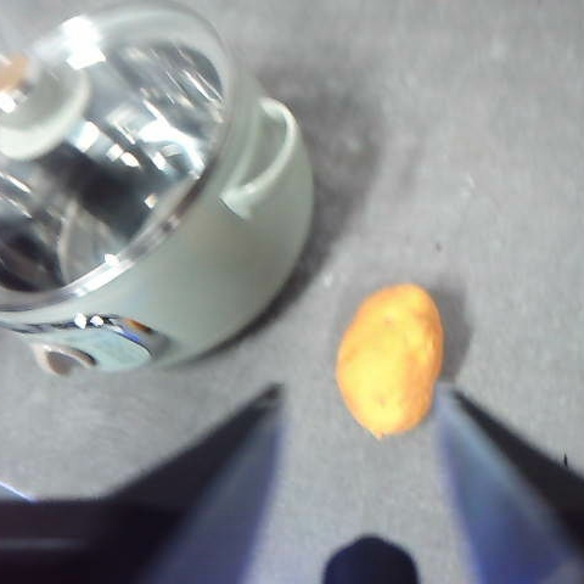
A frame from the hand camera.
[request] Checking alignment with the potato at pixel x=389, y=357: does the arm go left or right?
Options: right | left
[reply] right
[request] Ignoring left-right and up-down, how far ahead of the fingers along the gripper's axis is the potato at pixel x=389, y=357?
Options: 4 inches | 13 inches | 7 inches
[reply] 7 inches
